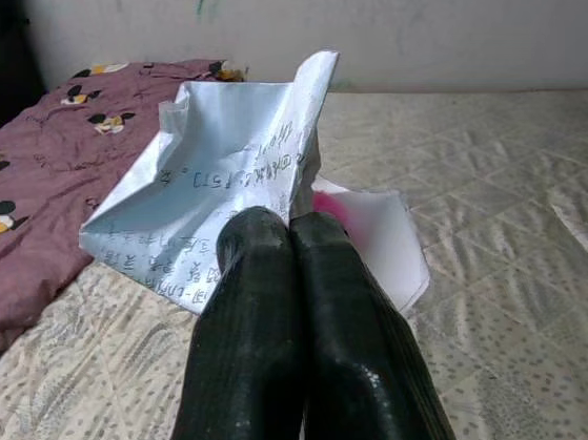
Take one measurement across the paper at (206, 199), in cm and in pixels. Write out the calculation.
Actual size ≈ 7.8 cm
Edges: (150, 288), (281, 84)
Apparent size = √((281 - 150)² + (288 - 84)²) = 242 px
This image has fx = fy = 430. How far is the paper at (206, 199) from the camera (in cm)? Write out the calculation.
Depth = focal length × actual size / apparent size = 430 × 7.8 / 242 = 13.9 cm
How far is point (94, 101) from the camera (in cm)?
126.4
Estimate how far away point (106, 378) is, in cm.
53.2
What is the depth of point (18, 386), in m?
0.54
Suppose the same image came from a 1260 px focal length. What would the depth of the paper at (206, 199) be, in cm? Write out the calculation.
Depth = focal length × actual size / apparent size = 1260 × 7.8 / 242 = 40.6 cm
